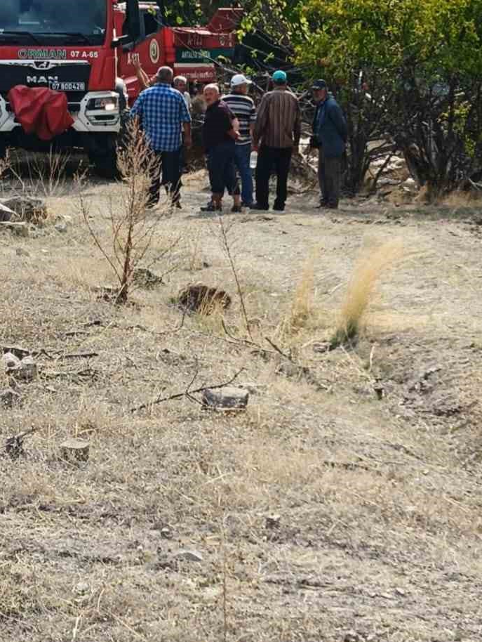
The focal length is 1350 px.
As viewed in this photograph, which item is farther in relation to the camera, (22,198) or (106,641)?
(22,198)

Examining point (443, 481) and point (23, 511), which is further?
point (443, 481)

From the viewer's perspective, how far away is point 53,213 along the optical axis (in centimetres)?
1421

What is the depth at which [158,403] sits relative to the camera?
6828mm

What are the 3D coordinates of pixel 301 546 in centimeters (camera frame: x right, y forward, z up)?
(23, 515, -86)

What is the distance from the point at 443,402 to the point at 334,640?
11.6ft

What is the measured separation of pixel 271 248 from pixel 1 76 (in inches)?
236

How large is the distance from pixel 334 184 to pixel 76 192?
10.7 feet

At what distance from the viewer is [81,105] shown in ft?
56.7

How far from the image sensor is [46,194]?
17105 mm

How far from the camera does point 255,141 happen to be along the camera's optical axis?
51.5ft

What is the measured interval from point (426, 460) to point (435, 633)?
2312 millimetres

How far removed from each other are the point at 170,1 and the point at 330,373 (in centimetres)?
3761

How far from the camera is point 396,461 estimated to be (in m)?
6.45

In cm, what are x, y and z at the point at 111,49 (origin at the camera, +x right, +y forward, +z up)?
(-167, 1744, 351)

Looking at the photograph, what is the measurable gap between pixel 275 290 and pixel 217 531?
551 cm

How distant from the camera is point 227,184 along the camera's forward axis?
15.8 meters

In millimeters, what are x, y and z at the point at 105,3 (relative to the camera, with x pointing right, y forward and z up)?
(-1750, 17400, 4092)

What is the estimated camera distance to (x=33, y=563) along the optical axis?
4772 millimetres

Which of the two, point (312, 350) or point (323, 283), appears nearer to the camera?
point (312, 350)

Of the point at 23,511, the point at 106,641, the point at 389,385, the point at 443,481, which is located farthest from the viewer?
the point at 389,385

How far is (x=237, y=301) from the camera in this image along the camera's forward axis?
1013 cm

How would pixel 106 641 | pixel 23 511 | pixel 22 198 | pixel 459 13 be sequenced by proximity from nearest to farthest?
pixel 106 641 → pixel 23 511 → pixel 22 198 → pixel 459 13
